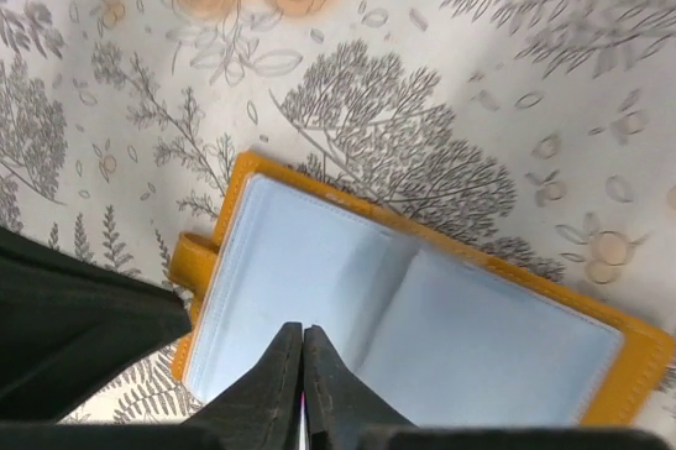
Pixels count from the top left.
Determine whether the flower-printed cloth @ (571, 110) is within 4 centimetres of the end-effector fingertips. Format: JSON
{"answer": false}
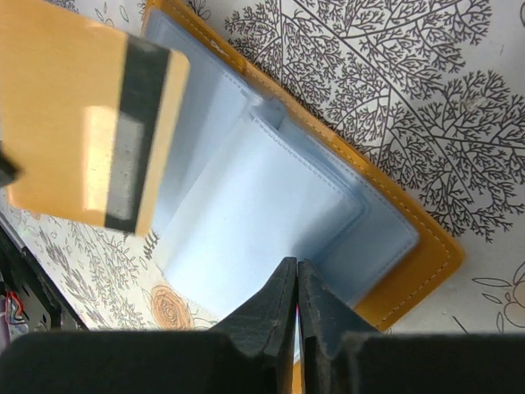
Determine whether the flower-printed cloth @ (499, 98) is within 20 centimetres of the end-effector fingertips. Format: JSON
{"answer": true}
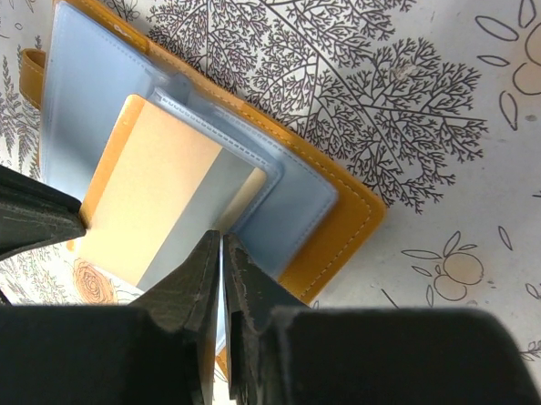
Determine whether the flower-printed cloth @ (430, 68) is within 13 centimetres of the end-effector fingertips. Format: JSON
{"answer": true}
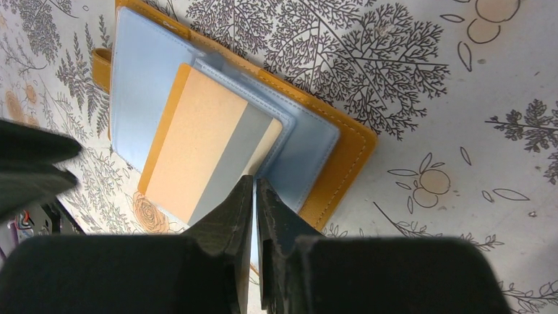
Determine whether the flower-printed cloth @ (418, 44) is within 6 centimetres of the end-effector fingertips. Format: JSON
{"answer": false}
